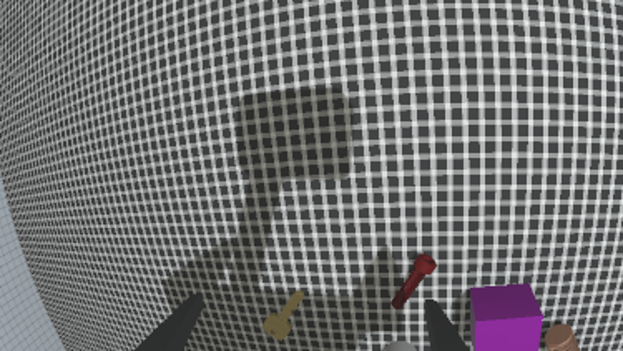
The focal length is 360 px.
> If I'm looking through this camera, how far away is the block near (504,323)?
15.2 cm
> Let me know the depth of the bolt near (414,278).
18.9 cm
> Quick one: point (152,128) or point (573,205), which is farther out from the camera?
point (152,128)
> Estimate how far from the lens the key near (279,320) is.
23.3 cm
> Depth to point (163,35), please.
21.4 cm
